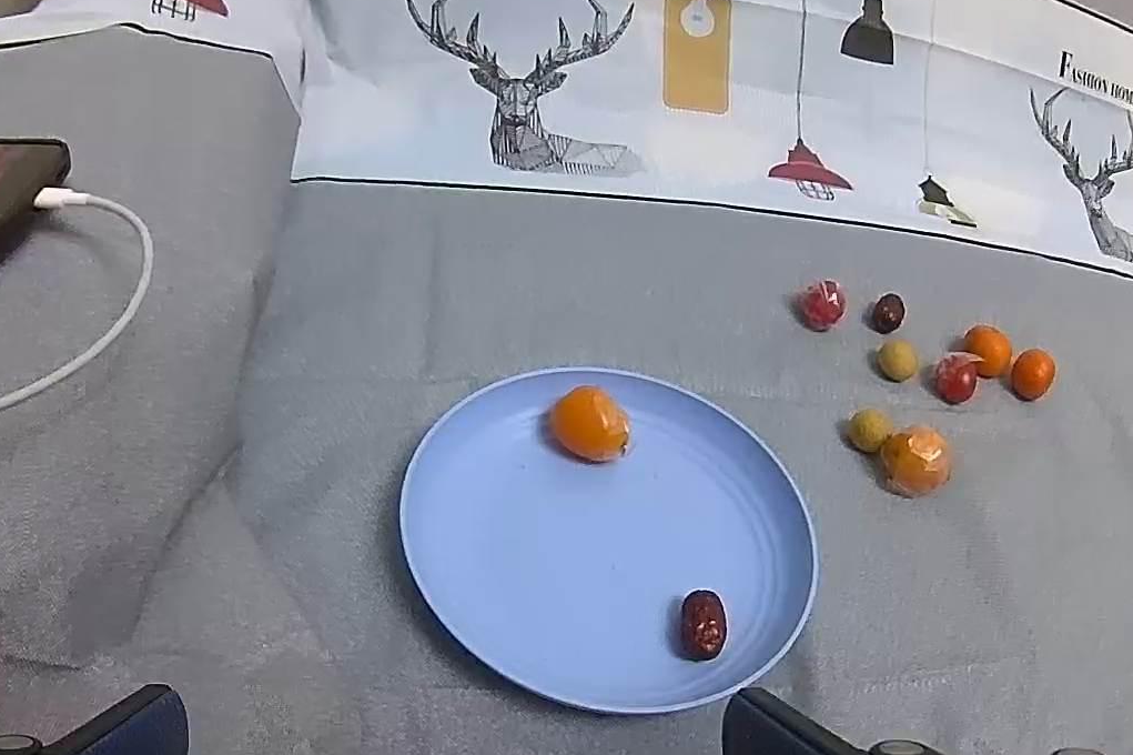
> Tell me how wide the orange fruit @ (586, 421) is.
0.042 m.
> Please work out how wide the blue plate is.
0.199 m.
> I want to know how far the orange fruit @ (586, 421) is from the speckled yellow fruit @ (870, 426).
0.178 m.
